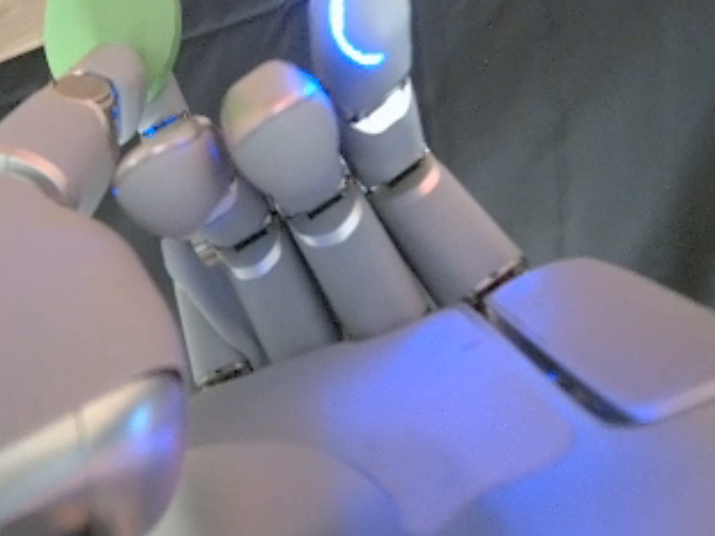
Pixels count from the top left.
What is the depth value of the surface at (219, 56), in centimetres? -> approx. 50.9 centimetres
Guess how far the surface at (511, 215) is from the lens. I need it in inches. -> approx. 19.8 inches
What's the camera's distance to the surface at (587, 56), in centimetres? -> approx. 48.7 centimetres
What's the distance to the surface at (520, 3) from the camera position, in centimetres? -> approx. 48.6 centimetres
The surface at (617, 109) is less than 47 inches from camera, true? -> yes
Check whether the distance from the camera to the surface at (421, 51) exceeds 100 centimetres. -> no
